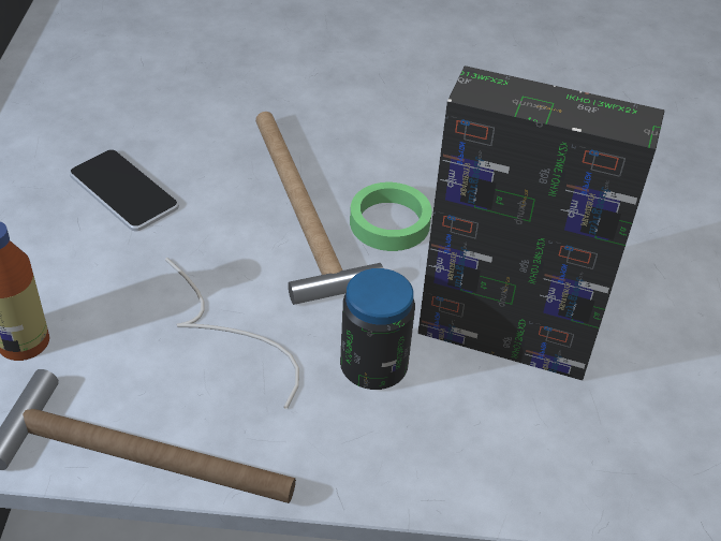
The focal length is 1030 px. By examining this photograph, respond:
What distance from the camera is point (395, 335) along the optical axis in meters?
1.033

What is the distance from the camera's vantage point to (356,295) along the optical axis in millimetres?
1028

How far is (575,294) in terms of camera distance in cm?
103.6

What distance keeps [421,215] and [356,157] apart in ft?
0.484

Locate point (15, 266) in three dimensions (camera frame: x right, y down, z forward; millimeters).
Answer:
(-346, -4, 1023)

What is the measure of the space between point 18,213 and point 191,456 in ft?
1.477

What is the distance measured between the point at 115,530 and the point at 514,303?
1119 mm

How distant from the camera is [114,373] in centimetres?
109.7

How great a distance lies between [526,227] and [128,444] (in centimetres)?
44.2

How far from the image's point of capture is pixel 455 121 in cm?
94.0

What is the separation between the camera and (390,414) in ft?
3.526

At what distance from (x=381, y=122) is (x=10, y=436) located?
0.670 metres

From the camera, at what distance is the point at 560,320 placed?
1.067m

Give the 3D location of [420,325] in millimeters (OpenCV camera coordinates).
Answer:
(66, 61, 1144)

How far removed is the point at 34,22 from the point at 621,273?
0.955m

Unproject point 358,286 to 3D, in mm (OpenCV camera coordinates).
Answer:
(-2, 16, 1038)

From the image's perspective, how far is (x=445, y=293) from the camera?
3.595 feet

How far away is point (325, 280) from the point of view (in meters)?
1.170
